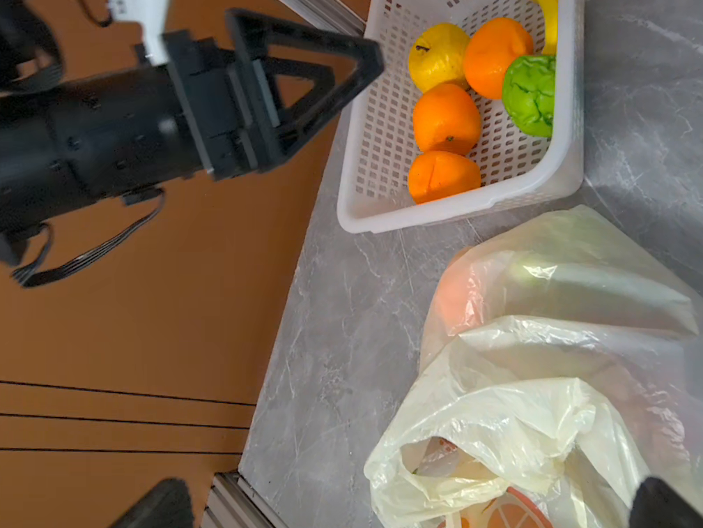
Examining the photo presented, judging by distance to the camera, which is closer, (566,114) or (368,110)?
(566,114)

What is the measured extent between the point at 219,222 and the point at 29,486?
1.266ft

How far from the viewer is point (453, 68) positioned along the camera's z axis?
1.658ft

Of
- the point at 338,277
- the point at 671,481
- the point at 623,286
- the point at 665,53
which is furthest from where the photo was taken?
the point at 338,277

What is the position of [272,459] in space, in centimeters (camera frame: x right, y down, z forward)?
(-10.4, 24.9, 68.2)

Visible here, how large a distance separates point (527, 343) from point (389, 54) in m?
0.41

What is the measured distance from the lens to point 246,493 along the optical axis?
71.2 centimetres

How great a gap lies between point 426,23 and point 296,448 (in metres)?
0.55

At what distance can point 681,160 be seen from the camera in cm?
33.7

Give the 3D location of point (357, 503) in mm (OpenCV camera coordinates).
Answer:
(10, 241, 527)

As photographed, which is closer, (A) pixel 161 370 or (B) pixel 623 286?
(B) pixel 623 286

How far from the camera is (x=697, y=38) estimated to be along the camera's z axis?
0.35 metres

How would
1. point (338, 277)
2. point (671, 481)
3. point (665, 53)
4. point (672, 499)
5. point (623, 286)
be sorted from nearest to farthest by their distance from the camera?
1. point (672, 499)
2. point (671, 481)
3. point (623, 286)
4. point (665, 53)
5. point (338, 277)

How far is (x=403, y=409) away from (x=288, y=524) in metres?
0.40

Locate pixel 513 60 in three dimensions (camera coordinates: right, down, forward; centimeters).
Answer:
(15.3, -17.8, 41.3)

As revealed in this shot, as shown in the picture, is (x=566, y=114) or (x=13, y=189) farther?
(x=566, y=114)

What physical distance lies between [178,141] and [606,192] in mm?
336

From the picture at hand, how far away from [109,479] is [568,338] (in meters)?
0.68

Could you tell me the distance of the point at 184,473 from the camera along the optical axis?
29.95 inches

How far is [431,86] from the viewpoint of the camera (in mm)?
524

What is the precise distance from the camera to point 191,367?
29.46 inches

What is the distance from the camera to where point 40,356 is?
648 millimetres

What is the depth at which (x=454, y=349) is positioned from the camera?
0.928 feet
